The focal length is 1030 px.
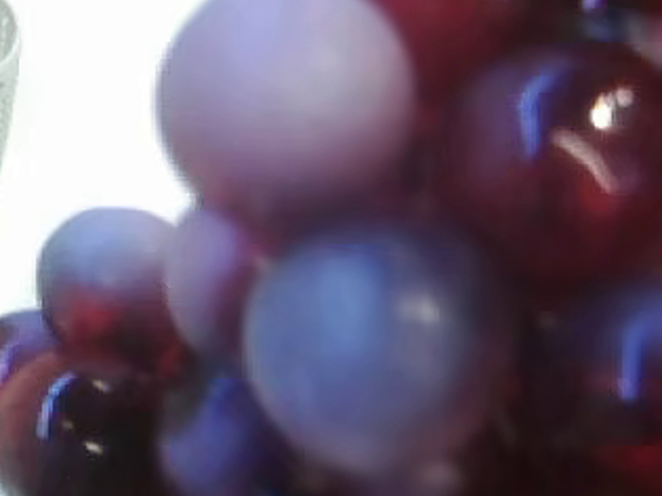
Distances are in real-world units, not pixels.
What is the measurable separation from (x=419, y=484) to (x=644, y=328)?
0.021 metres

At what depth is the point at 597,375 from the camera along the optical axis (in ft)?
0.249

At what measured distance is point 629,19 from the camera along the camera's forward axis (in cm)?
8.2

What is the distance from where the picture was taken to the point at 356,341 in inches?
2.91

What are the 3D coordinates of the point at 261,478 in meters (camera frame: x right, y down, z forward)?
(-0.006, 0.020, 0.090)

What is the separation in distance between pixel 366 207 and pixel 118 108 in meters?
0.434

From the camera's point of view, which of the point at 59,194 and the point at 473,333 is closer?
the point at 473,333

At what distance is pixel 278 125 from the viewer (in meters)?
0.075

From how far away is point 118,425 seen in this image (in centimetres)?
10.1

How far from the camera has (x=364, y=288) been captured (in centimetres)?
7.5

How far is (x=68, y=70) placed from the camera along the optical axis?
1.656 feet

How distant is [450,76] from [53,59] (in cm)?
45.8

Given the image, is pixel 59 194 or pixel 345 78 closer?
pixel 345 78

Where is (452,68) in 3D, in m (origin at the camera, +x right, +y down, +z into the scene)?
(0.009, -0.013, 0.079)

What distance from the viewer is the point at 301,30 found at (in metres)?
0.076

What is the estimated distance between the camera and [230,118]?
2.99 inches

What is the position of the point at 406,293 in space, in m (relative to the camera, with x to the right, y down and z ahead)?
(0.005, 0.003, 0.074)
